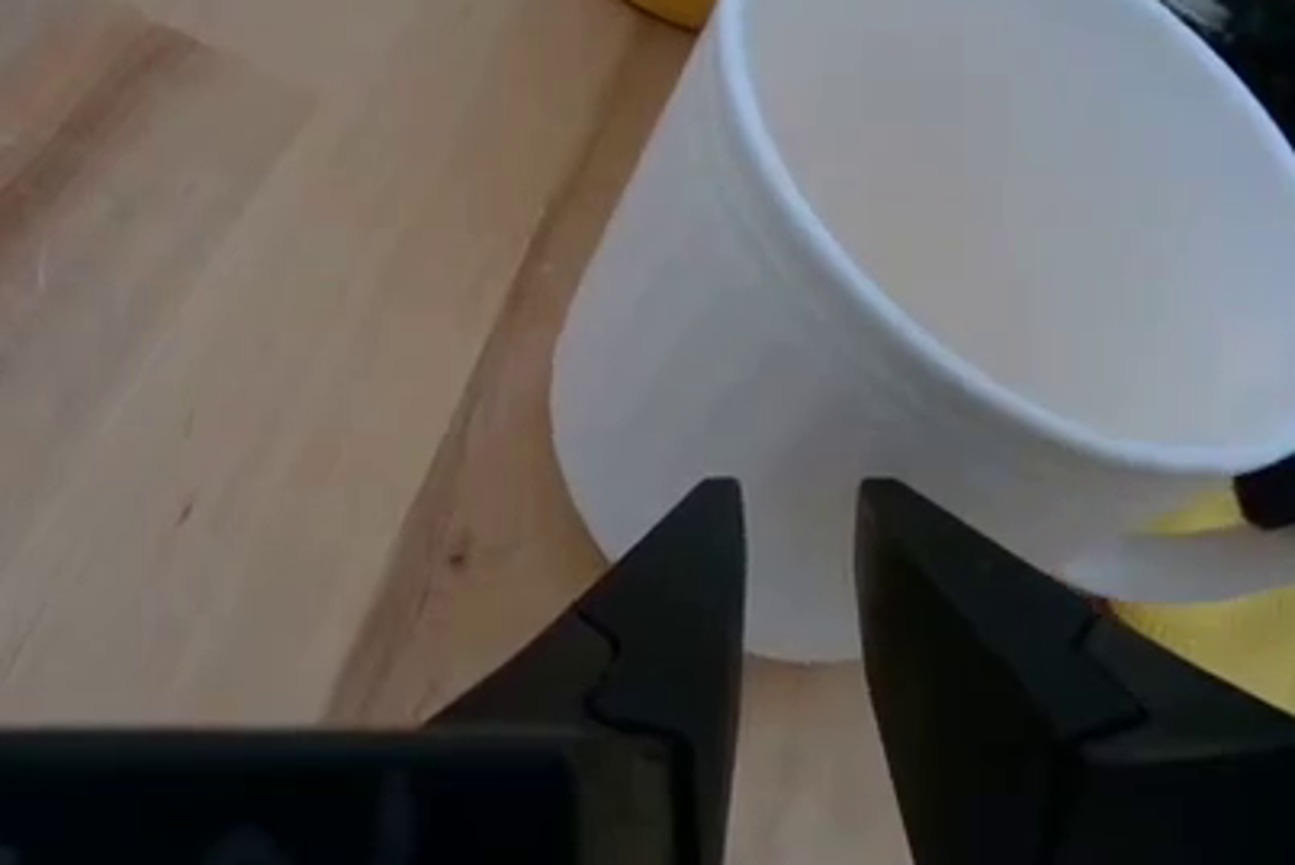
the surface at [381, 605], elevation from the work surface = 0.0 cm.
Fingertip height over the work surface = 6.6 cm.
